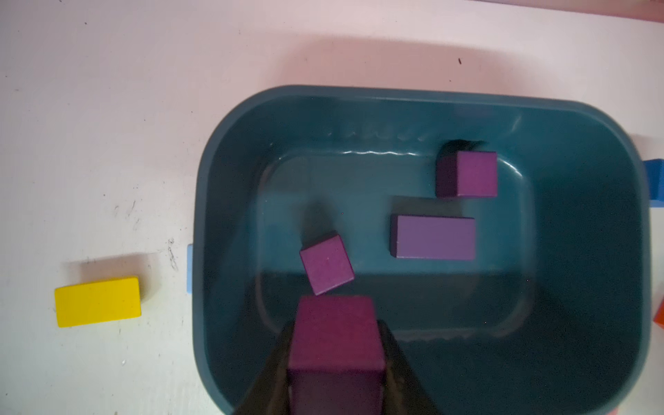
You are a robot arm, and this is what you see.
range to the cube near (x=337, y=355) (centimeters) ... 7.4
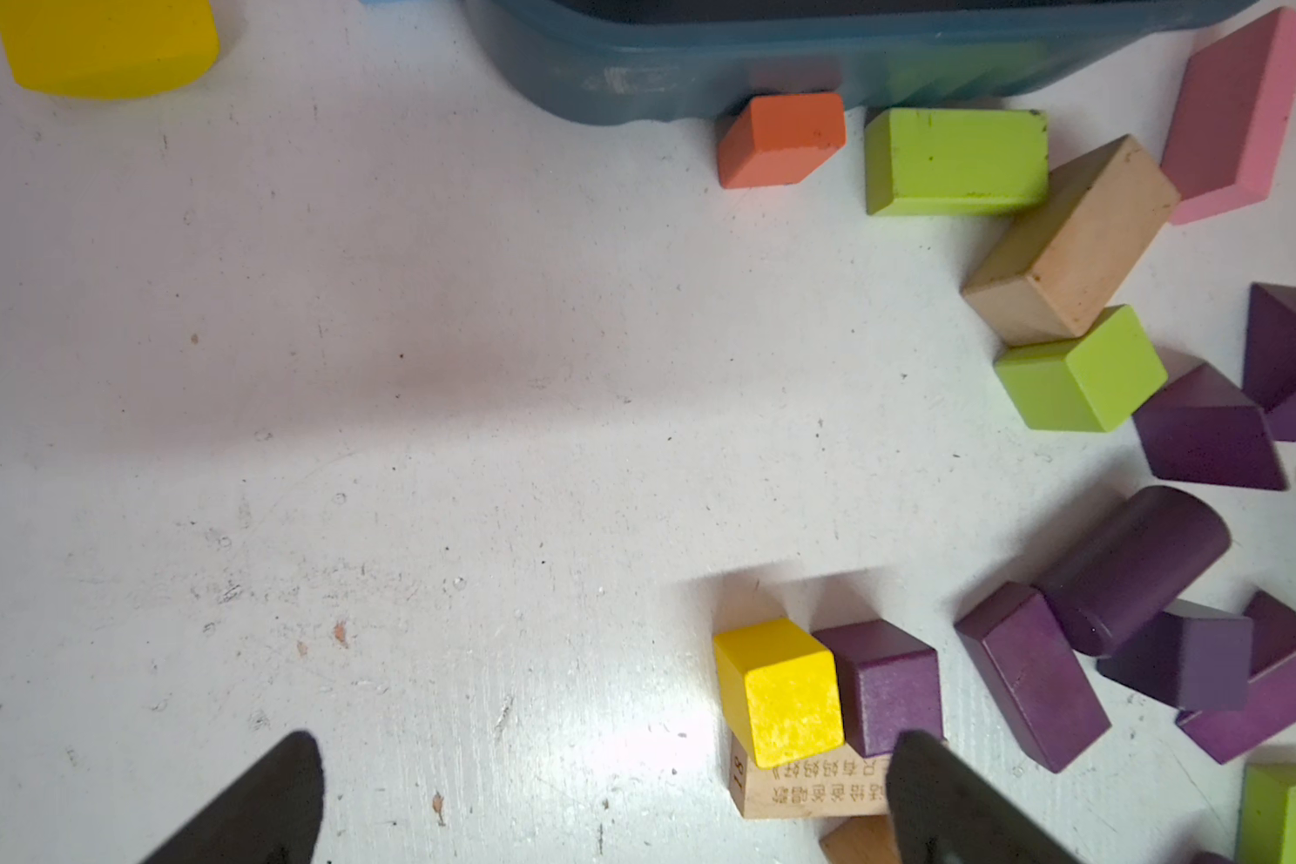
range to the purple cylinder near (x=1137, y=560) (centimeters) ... 20.0
